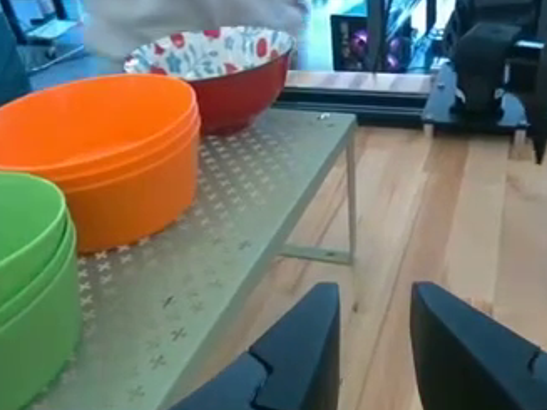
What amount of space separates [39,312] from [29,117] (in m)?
0.17

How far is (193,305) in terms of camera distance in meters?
0.25

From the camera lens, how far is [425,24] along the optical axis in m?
2.73

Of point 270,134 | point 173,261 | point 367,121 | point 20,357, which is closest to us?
point 20,357

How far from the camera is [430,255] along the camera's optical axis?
0.47m

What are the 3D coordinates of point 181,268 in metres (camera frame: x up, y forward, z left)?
(-0.032, 0.277, 0.045)

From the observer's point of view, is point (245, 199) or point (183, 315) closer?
point (183, 315)

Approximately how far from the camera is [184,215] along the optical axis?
317 mm

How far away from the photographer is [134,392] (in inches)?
8.47

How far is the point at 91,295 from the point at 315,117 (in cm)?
21.0

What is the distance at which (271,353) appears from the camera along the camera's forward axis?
7.4 centimetres

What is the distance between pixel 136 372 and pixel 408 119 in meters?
0.53

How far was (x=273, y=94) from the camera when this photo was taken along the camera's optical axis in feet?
1.21

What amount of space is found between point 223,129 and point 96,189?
0.14 meters

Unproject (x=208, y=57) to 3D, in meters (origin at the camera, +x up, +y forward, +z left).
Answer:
(0.116, 0.436, 0.050)

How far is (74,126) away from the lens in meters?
0.34

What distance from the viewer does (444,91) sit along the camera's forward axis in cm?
69.0

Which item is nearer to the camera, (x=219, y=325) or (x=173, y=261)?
(x=219, y=325)

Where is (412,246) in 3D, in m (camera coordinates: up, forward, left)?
(-0.038, 0.479, -0.126)

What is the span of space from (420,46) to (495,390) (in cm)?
281.9

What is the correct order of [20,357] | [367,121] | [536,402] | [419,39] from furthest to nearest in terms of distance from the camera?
[419,39]
[367,121]
[20,357]
[536,402]

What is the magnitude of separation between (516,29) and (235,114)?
1.129ft
